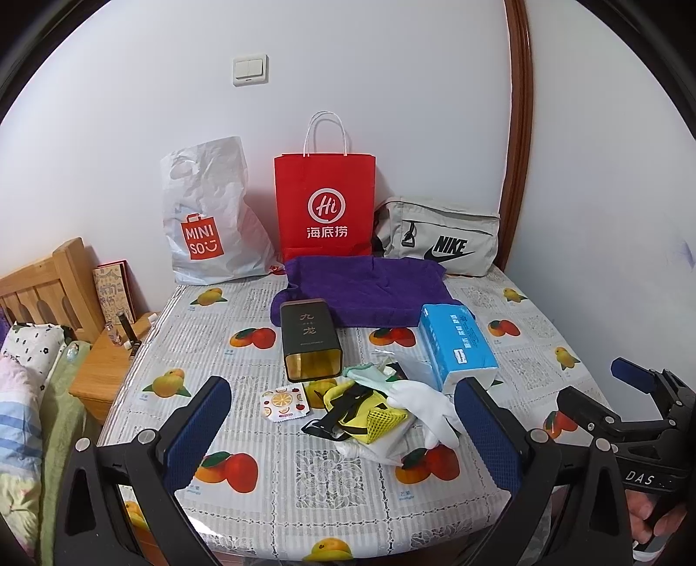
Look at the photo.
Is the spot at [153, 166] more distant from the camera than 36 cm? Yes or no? Yes
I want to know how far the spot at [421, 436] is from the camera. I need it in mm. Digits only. 310
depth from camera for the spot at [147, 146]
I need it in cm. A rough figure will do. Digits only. 49
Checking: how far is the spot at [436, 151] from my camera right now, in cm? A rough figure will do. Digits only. 65
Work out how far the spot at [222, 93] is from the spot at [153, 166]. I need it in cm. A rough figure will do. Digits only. 28
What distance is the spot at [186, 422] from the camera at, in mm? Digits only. 72
